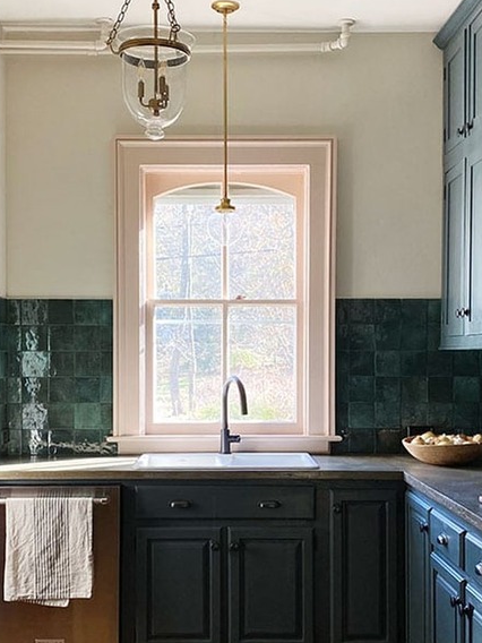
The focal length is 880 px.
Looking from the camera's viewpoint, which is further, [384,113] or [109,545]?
[384,113]

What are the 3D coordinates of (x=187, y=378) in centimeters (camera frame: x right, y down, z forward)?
(-26, 28, 429)

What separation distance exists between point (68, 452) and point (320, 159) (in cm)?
184

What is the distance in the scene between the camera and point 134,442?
4149mm

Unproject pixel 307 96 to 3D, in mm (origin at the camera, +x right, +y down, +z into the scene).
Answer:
(314, -1063, 4301)

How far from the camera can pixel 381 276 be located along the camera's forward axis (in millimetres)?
4266

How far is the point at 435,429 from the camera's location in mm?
4169

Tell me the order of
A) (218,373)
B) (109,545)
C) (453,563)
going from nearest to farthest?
(453,563) < (109,545) < (218,373)

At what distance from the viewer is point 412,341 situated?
4236mm

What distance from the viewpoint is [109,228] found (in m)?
4.25

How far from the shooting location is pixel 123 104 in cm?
429

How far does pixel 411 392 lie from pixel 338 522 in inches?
34.4

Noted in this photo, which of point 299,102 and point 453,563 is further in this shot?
point 299,102

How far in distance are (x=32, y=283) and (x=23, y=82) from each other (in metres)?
0.95

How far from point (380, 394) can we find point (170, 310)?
1.10 meters

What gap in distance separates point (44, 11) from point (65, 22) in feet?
0.41

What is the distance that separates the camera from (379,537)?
11.8ft

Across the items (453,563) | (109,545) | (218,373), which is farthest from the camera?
(218,373)

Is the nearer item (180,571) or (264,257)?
(180,571)

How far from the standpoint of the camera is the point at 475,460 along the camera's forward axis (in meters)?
3.81

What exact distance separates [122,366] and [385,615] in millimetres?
1659

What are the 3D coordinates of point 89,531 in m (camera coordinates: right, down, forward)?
(-0.62, 0.87, 3.56)

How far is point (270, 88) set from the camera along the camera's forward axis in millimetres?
4298
